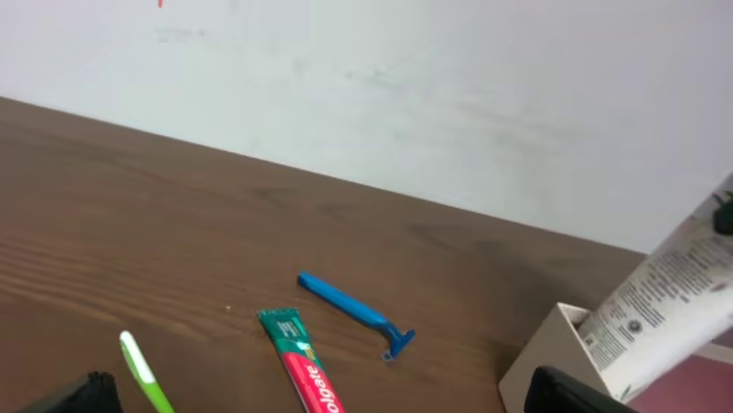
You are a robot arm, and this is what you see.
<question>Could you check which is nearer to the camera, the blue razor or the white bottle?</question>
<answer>The white bottle.</answer>
